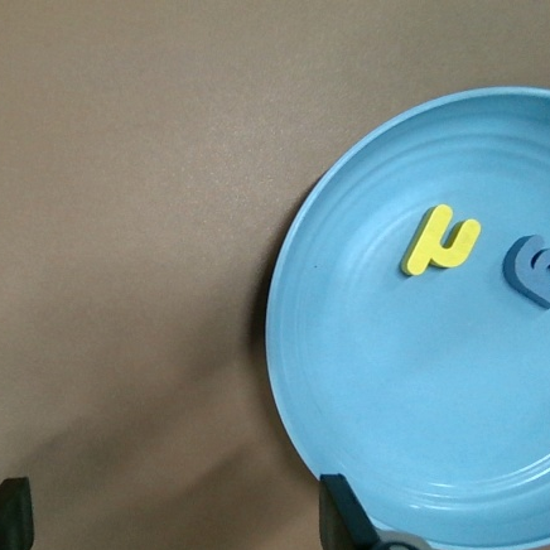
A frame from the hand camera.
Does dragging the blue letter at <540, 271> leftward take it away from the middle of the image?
no

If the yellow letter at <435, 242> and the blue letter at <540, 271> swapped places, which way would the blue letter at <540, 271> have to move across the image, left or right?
left

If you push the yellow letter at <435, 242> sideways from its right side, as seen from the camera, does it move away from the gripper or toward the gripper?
toward the gripper

